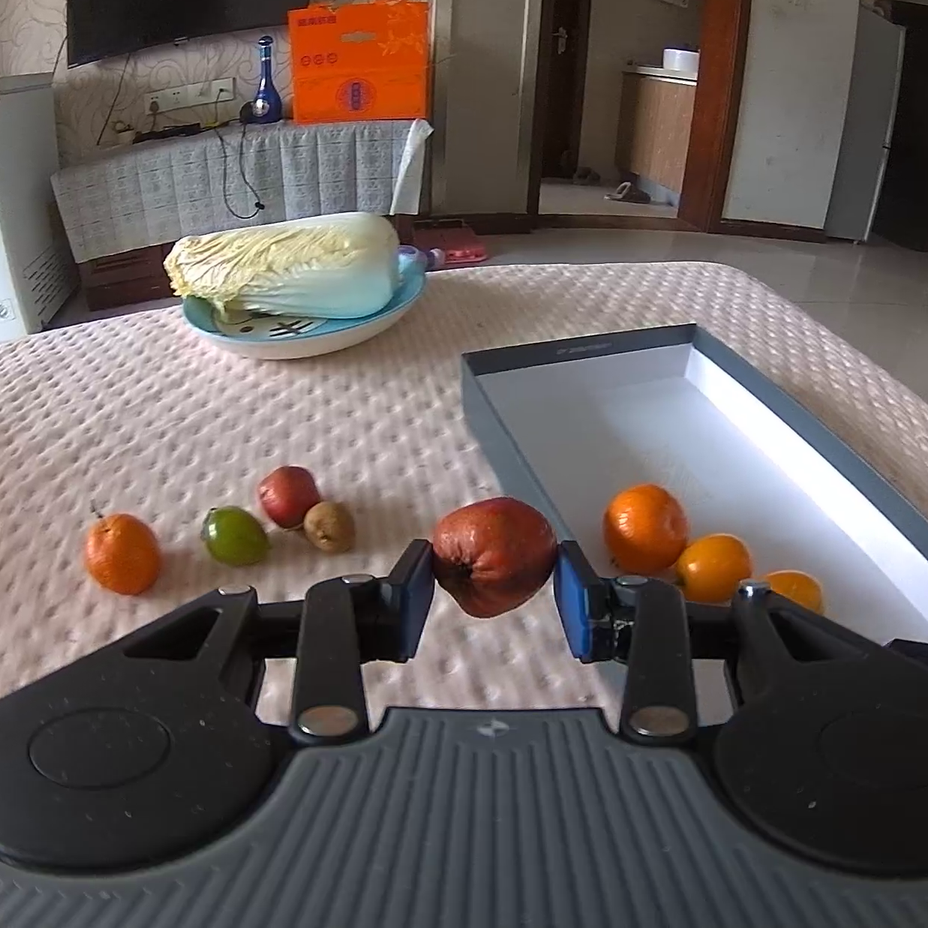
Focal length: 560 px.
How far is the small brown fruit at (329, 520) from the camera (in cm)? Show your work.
Actual span ≈ 2.4 cm
Opposite edges: (329, 501), (329, 554)
Span in the image = 554 - 501 = 53 px
Depth = focal length * actual span / span in the image = 560 * 2.4 / 53 = 25.4 cm
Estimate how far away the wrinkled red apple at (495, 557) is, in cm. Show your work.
Actual span ≈ 3.0 cm
Opposite edges: (474, 503), (516, 608)
Span in the image = sqrt((516 - 474)^2 + (608 - 503)^2) = 113 px
Depth = focal length * actual span / span in the image = 560 * 3.0 / 113 = 14.9 cm
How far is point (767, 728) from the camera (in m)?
0.054
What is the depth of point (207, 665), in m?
0.067
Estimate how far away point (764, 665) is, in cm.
6.7
